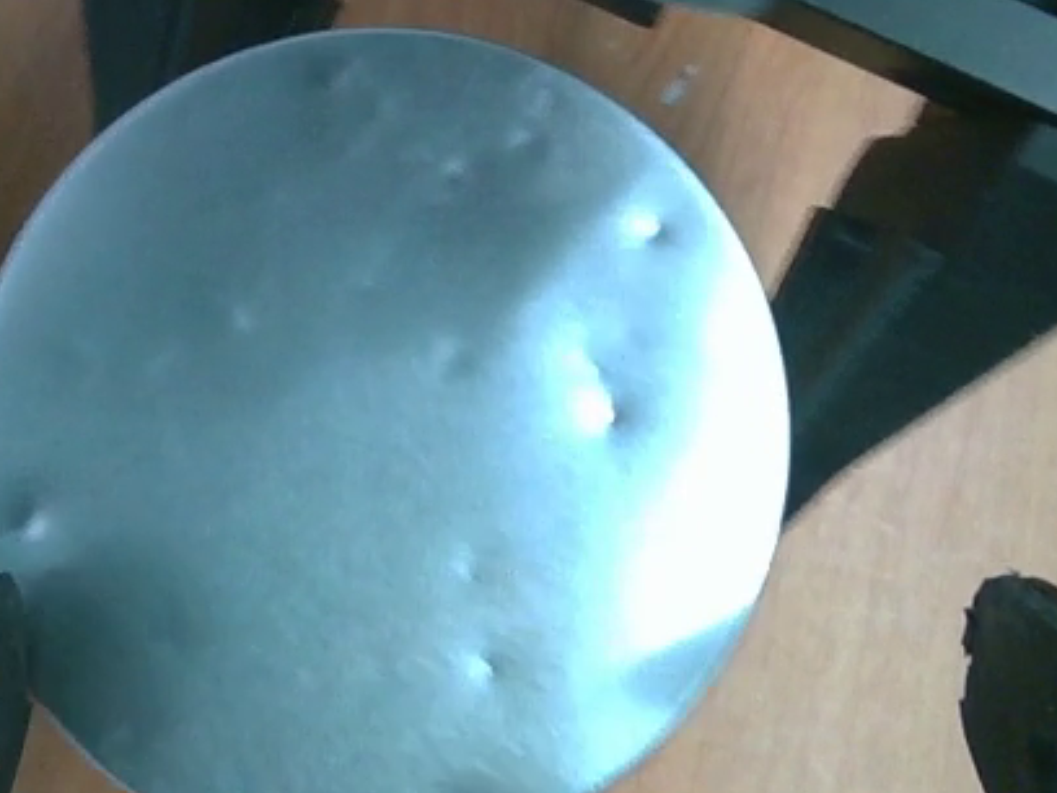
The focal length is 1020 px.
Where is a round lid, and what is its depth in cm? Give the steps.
Pixel: (374, 428)
Edge pixels: (22, 611), (752, 269)
Apparent span = sqrt((752 - 22)^2 + (611 - 269)^2) = 806 px
True span: about 8.0 cm
Depth = focal length * true span / apparent span = 1020 * 8.0 / 806 = 10.1 cm
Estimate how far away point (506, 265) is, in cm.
10.4
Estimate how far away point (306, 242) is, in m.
0.105
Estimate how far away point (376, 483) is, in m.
0.099
